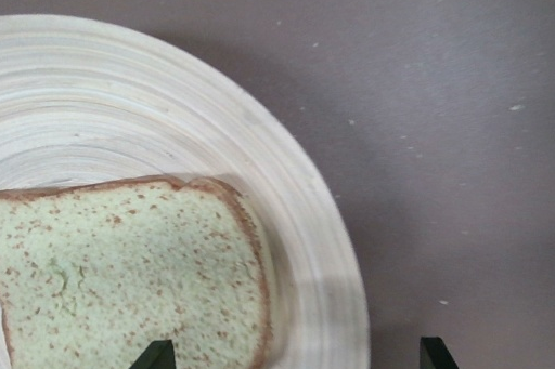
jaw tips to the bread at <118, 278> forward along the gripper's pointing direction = 37 millimetres.
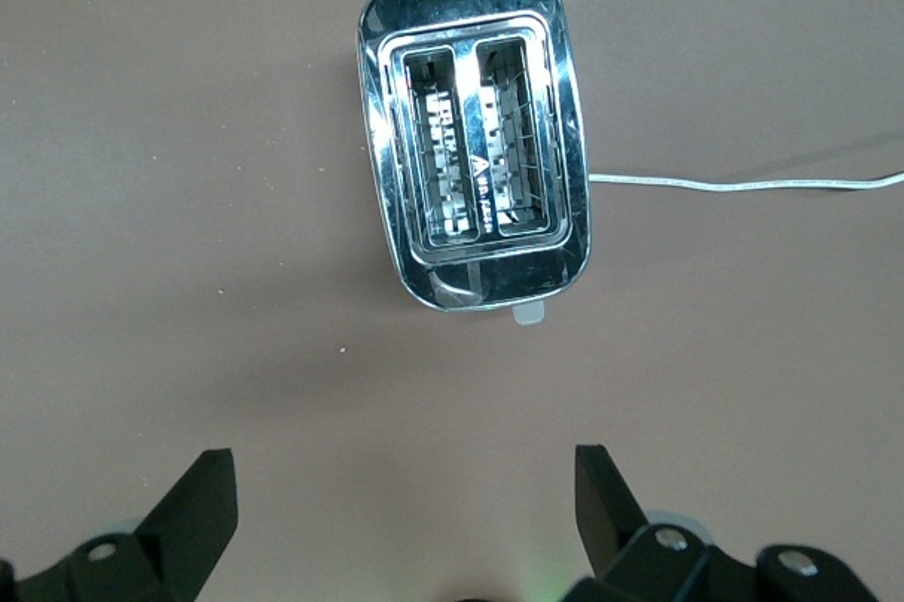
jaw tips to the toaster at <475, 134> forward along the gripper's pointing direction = 267 millimetres.
